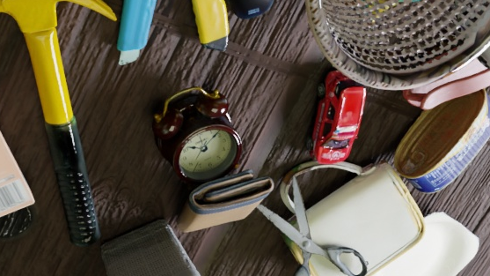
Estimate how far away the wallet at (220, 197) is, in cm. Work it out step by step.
Endpoints: (180, 214), (274, 188)
True span ≈ 10.7 cm
Span in the image = √((274 − 180)² + (214 − 188)²) = 98 px
Focal length ≈ 810 px
Distance from the camera = focal length × true span ÷ span in the image = 810 × 10.7 ÷ 98 = 88.4 cm
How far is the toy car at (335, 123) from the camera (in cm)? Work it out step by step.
Endpoints: (341, 72), (319, 163)
True span ≈ 10.7 cm
Span in the image = √((341 − 319)² + (163 − 72)²) = 94 px
Distance from the camera = focal length × true span ÷ span in the image = 810 × 10.7 ÷ 94 = 92.2 cm
